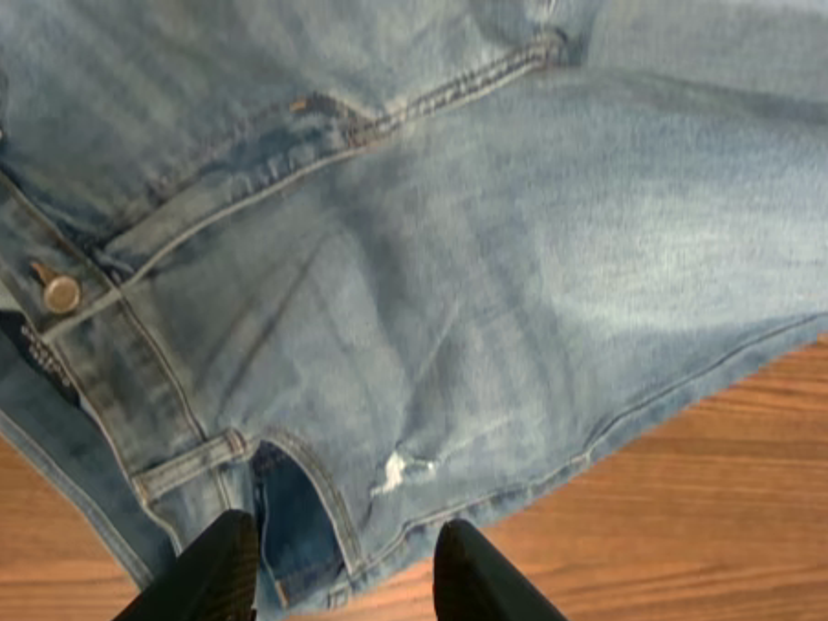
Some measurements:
the jeans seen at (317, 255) left-right relation to gripper: left
end effector to the jeans axial: 19.7 cm
